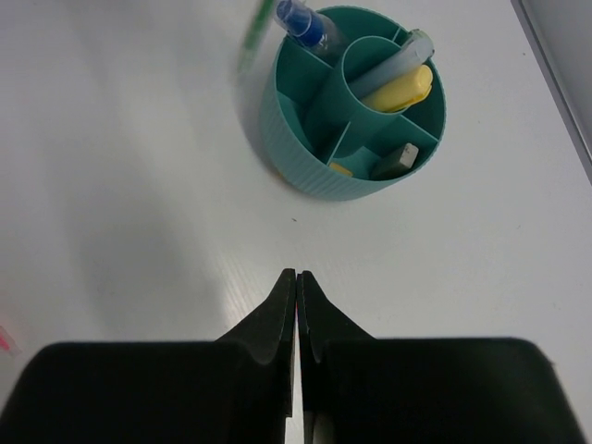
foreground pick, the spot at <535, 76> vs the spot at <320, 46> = The spot at <320, 46>
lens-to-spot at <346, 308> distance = 0.349 meters
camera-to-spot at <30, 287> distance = 0.275 meters
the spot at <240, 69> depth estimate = 0.353 meters
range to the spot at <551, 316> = 0.425 meters
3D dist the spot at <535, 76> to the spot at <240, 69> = 0.394 meters
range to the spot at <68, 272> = 0.284 meters
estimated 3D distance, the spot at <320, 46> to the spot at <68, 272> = 0.261 meters
